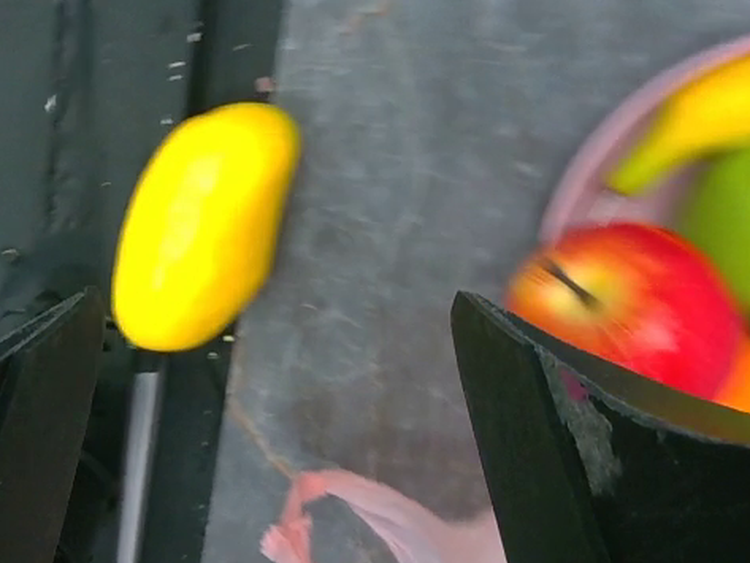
(1) Which way should the camera turn, left or right, for the yellow mango at (198, 237) to still be visible after whatever is at the centre of the current view has left the frame?
Solution: Left.
(2) Would turning the camera left swing it toward or away from the yellow mango at (198, 237)?
Solution: Toward.
